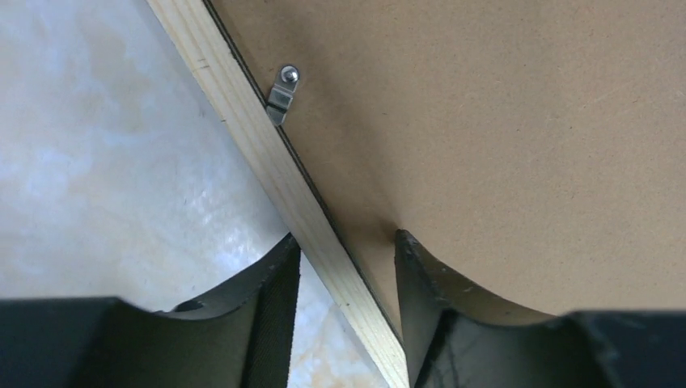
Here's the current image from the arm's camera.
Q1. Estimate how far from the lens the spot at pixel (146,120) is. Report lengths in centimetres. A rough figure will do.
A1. 13cm.

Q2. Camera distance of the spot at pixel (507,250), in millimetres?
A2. 163mm.

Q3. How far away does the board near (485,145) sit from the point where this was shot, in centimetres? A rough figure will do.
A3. 15cm.

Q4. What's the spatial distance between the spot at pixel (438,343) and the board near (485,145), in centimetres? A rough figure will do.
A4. 9cm.

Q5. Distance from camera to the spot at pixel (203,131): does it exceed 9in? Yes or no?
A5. No.

